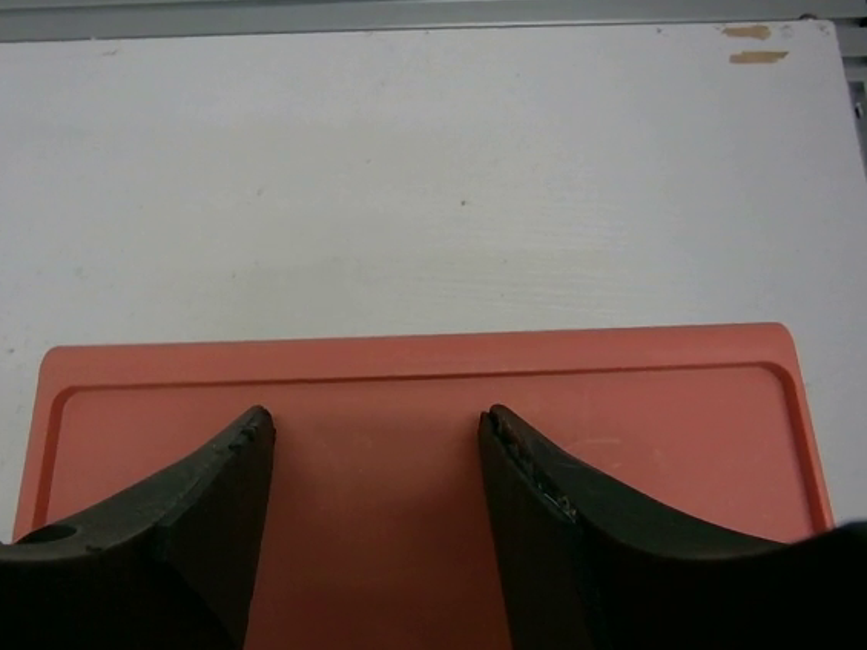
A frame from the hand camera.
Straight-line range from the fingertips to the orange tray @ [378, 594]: four centimetres.
